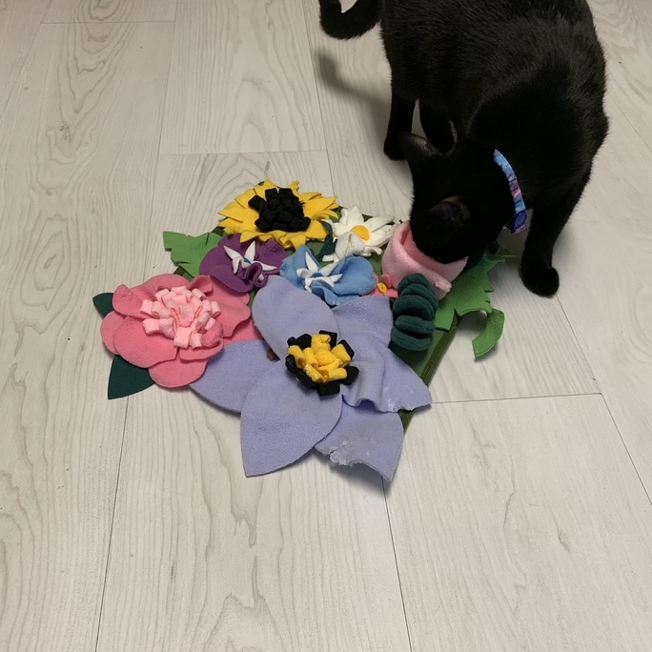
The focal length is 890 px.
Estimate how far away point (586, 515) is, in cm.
92.8
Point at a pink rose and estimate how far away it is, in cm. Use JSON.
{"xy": [176, 325], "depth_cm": 100.4}
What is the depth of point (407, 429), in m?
0.972
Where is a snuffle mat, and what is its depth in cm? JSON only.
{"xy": [299, 326], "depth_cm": 100.4}
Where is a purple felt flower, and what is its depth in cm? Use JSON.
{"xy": [304, 408], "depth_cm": 95.4}
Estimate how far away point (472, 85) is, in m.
1.057
